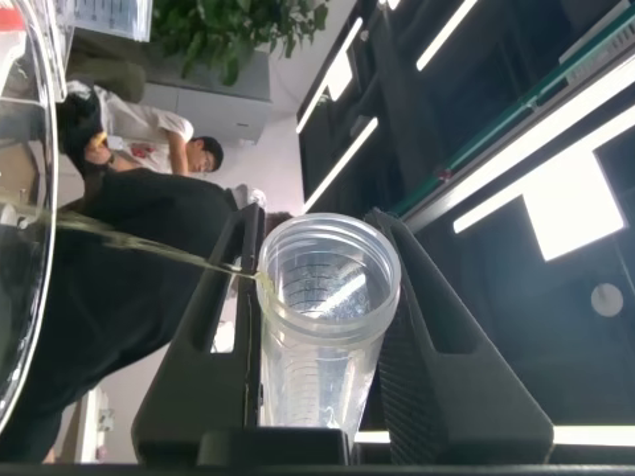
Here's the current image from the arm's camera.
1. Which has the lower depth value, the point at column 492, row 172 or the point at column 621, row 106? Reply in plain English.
The point at column 621, row 106 is in front.
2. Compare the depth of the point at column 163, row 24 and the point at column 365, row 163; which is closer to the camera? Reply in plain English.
The point at column 163, row 24 is closer to the camera.
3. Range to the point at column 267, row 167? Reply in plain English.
Roughly 392 centimetres from the viewpoint.
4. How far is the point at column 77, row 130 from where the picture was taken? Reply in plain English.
Looks like 175 centimetres.
